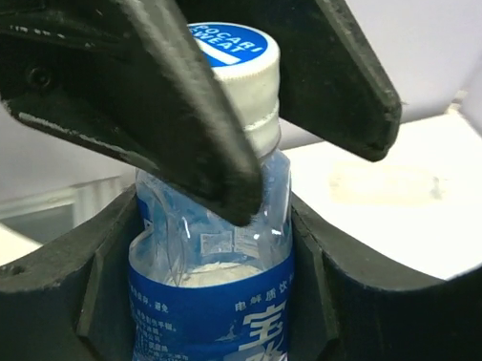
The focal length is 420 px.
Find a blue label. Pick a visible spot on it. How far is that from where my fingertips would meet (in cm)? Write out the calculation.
Where the fingertips would meet: at (210, 192), depth ≈ 14.9 cm
Blue label: at (212, 329), depth ≈ 9.6 cm
Ahead = object depth - fingertip depth = 9.6 - 14.9 = -5.3 cm
Right of the fingertips ≈ 0.1 cm
Down from the fingertips ≈ 2.5 cm
Distance = sqrt(ahead^2 + right^2 + down^2) = sqrt((-5.3)^2 + 0.1^2 + 2.5^2) = 5.9 cm
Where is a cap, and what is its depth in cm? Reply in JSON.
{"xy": [241, 49], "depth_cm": 8.6}
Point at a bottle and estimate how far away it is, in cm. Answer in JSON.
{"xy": [212, 268], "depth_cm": 9.5}
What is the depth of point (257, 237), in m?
0.10
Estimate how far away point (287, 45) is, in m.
0.09
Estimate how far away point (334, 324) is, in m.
0.07
